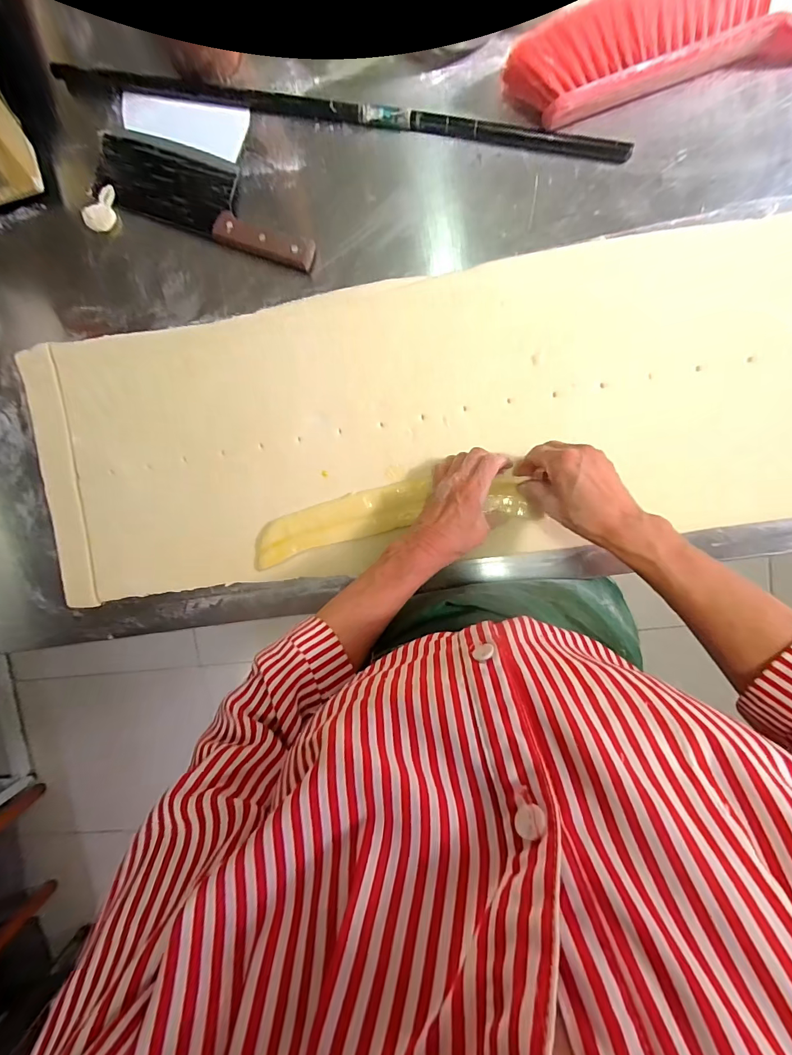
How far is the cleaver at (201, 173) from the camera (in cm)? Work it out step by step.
Edges: (98, 166), (315, 246)
True size ≈ 26.1 cm
Size in the image = √((315 - 98)² + (246 - 166)²) = 231 px
Focal length ≈ 410 px
Distance from the camera = focal length × true size / size in the image = 410 × 26.1 / 231 = 46.3 cm
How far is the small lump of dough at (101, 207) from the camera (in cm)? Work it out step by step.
Edges: (104, 186), (103, 233)
True size ≈ 5.7 cm
Size in the image = √((104 - 103)² + (233 - 186)²) = 47 px
Distance from the camera = focal length × true size / size in the image = 410 × 5.7 / 47 = 49.7 cm
